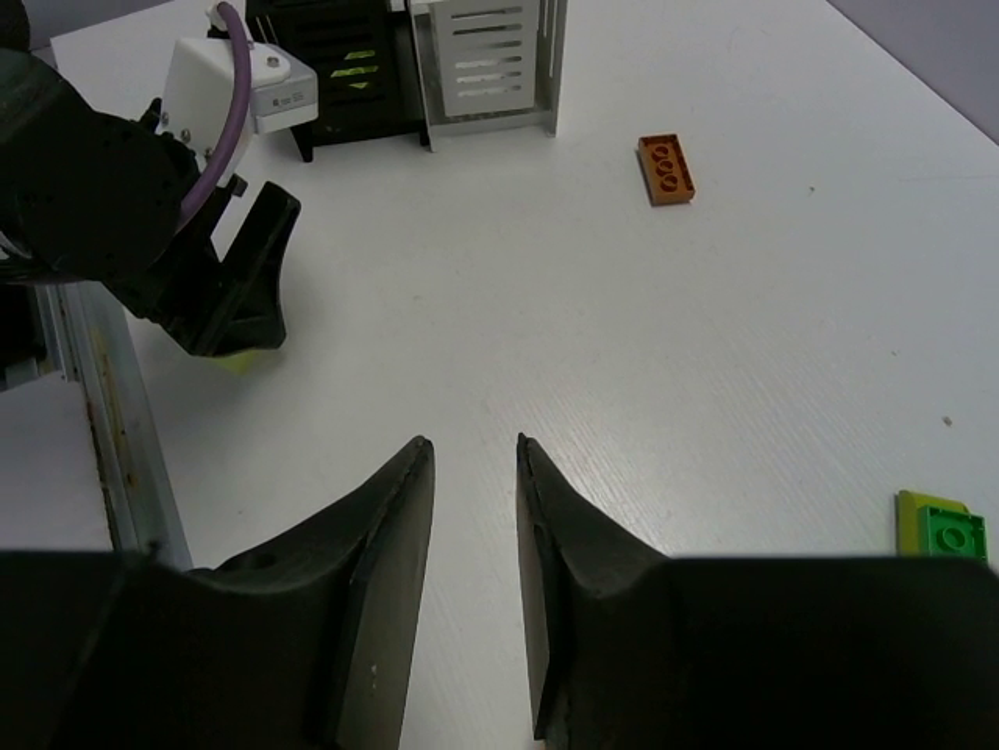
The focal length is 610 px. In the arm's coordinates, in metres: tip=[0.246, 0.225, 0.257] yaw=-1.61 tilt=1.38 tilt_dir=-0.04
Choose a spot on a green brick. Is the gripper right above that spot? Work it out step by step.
Green brick: at (948, 532)
Going straight down, the gripper lands at: (492, 602)
Offset right in the picture ≈ 0.263 m
Offset up in the picture ≈ 0.034 m
Picture right, in the arm's axes = (cos(yaw), sin(yaw)) = (cos(-1.61), sin(-1.61)) = (-0.039, -0.999)
Picture up, in the arm's axes = (-sin(yaw), cos(yaw)) = (0.999, -0.039)
Move = offset right × picture right + offset up × picture up = 0.263 × (-0.039, -0.999) + 0.034 × (0.999, -0.039) = (0.024, -0.264) m
Target = tip + move = (0.246, 0.225) + (0.024, -0.264) = (0.270, -0.039) m
Length of the move = √(0.024² + (-0.264)²) = 0.265 m
Lined up (within 0.02 m)? 0.265 ≥ 0.02, so no
